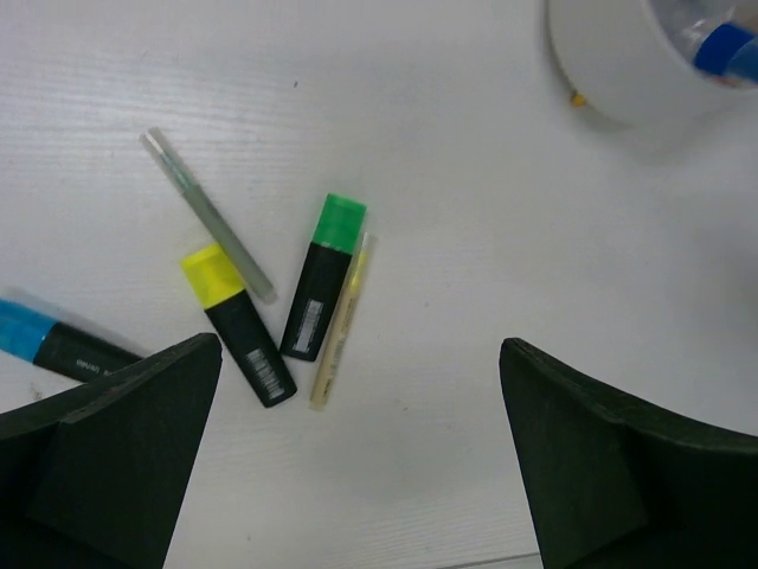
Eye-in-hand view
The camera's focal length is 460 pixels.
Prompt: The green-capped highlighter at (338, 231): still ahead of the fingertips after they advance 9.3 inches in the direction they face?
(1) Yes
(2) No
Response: 2

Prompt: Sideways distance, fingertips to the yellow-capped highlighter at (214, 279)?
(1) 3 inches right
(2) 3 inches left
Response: 2

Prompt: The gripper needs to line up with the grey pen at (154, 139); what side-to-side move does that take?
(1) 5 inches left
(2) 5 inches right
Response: 1

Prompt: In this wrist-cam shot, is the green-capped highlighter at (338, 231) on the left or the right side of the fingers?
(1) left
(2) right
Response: 1

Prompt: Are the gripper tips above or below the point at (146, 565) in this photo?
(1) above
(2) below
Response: 1

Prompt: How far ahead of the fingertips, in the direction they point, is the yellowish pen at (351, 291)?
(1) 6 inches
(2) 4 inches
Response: 2

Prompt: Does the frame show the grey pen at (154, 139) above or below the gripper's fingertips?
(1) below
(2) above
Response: 2

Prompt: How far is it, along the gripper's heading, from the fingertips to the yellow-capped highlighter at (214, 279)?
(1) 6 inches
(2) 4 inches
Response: 2

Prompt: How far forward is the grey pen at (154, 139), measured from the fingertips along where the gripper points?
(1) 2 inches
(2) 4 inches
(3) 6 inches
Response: 3

